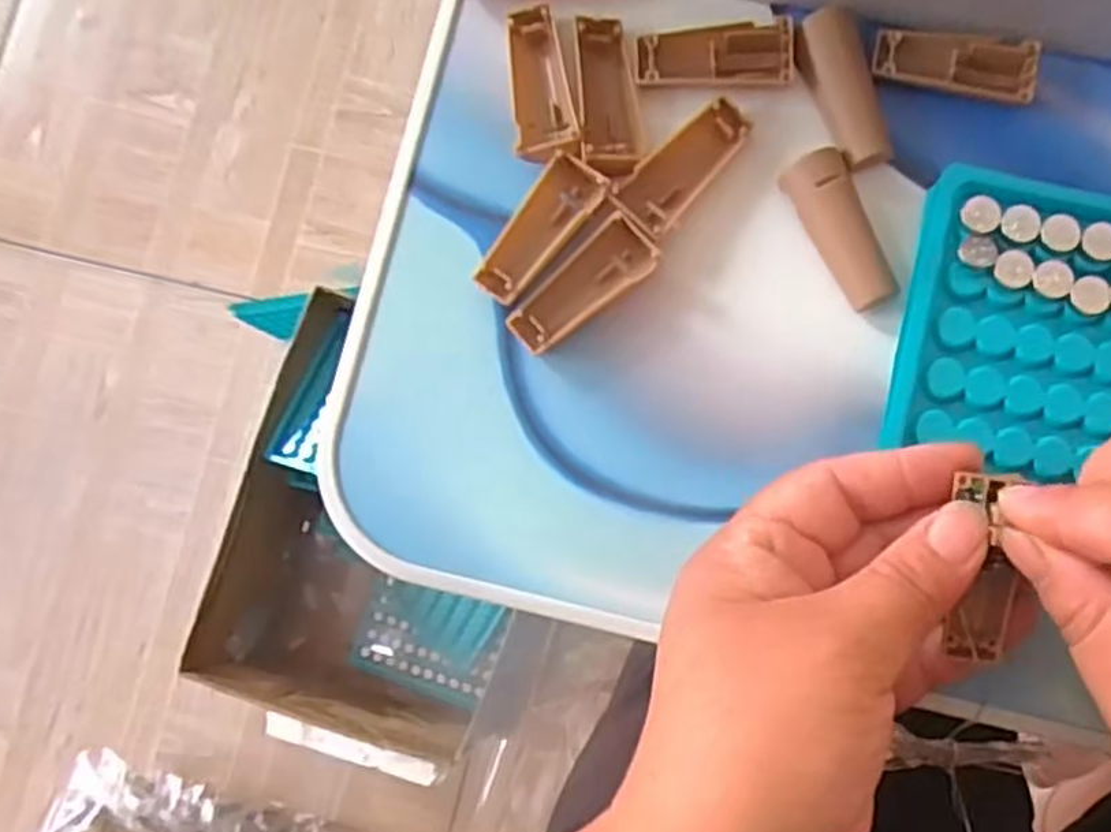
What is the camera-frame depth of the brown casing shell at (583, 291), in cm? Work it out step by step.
Edges: (526, 347), (645, 232)
True size across the line of sight ≈ 5.1 cm
Apparent size = √((645 − 526)² + (347 − 232)²) = 165 px
Focal length ≈ 910 px
Distance from the camera = focal length × true size / apparent size = 910 × 5.1 / 165 = 28.1 cm
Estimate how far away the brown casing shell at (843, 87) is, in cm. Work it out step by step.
Edges: (818, 8), (863, 168)
True size across the line of sight ≈ 5.2 cm
Apparent size = √((863 − 818)² + (168 − 8)²) = 166 px
Distance from the camera = focal length × true size / apparent size = 910 × 5.2 / 166 = 28.5 cm
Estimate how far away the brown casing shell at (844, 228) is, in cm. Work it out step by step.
Edges: (802, 155), (878, 306)
True size across the line of sight ≈ 5.3 cm
Apparent size = √((878 − 802)² + (306 − 155)²) = 169 px
Distance from the camera = focal length × true size / apparent size = 910 × 5.3 / 169 = 28.5 cm
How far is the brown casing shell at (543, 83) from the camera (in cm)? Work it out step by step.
Edges: (535, 5), (550, 158)
True size across the line of sight ≈ 4.9 cm
Apparent size = √((550 − 535)² + (158 − 5)²) = 154 px
Distance from the camera = focal length × true size / apparent size = 910 × 4.9 / 154 = 29.0 cm
